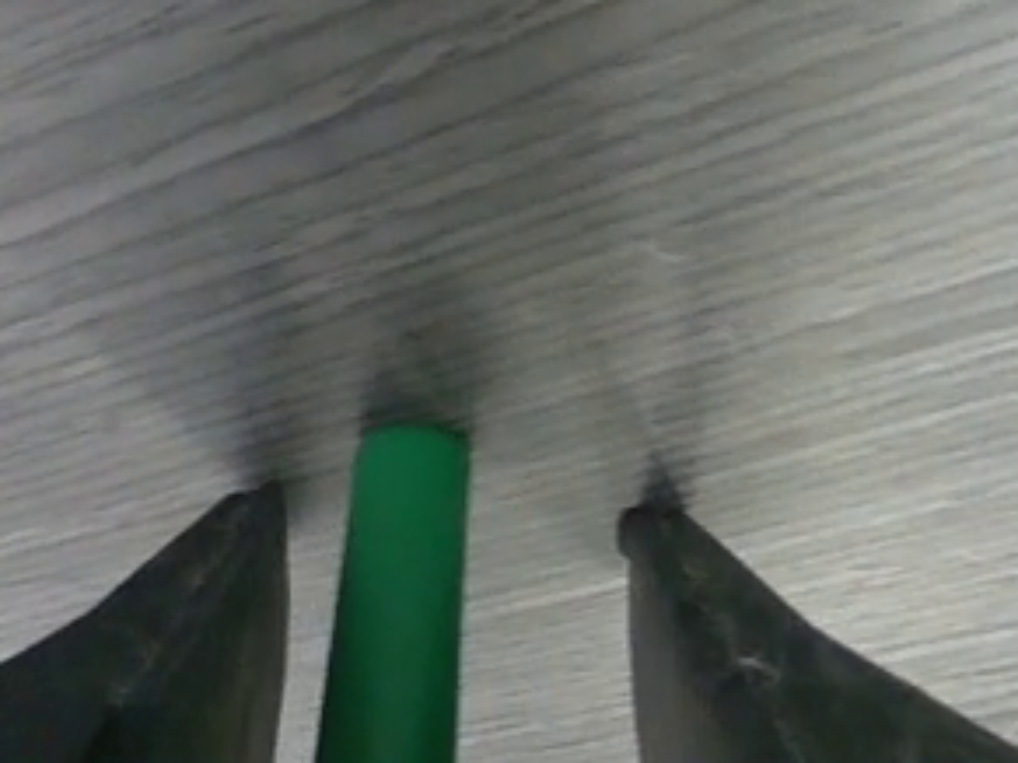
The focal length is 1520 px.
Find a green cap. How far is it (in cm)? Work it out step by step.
Location: (390, 670)
Endpoints: (331, 660), (456, 667)
Size in the image = sqrt((456 - 331)**2 + (667 - 660)**2) = 125 px
Physical size ~ 1.1 cm
Depth = focal length * physical size / size in the image = 1520 * 1.1 / 125 = 13.4 cm
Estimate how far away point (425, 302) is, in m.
0.127
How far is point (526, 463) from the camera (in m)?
0.142
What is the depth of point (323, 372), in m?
0.135
